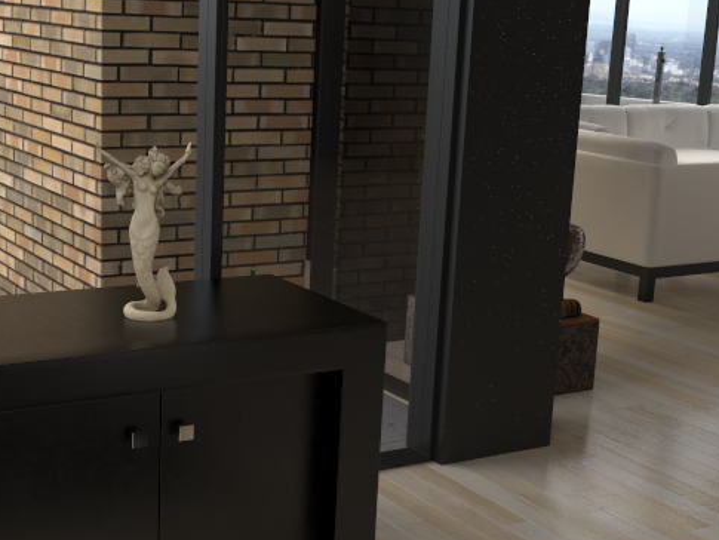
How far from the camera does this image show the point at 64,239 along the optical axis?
3678mm

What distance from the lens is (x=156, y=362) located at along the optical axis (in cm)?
302

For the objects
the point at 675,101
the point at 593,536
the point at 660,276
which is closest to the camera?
the point at 593,536

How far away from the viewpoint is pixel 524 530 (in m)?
3.95

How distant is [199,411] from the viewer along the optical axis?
321cm

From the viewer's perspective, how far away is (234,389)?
3255 mm

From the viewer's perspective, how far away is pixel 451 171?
14.1 ft

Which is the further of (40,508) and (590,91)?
(590,91)

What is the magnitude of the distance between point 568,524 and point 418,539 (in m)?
0.50

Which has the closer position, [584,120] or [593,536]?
[593,536]

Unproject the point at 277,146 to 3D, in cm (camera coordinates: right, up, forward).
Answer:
(-25, 37, 399)

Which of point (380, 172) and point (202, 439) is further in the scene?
point (380, 172)

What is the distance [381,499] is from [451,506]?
0.22m

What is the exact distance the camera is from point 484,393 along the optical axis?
4.51 metres

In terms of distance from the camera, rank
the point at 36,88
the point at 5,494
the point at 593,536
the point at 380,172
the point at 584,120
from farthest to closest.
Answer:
the point at 584,120 → the point at 380,172 → the point at 593,536 → the point at 36,88 → the point at 5,494

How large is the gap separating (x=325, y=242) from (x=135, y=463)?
4.04 feet

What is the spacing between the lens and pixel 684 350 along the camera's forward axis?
6.17 m

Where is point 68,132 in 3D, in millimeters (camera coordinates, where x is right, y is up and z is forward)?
(-803, 378, 3625)

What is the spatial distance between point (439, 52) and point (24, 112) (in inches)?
54.5

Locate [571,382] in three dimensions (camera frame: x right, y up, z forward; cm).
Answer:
(87, -46, 538)

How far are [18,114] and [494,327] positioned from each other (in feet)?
5.83

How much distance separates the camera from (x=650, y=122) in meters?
9.81

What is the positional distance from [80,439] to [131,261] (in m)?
0.86
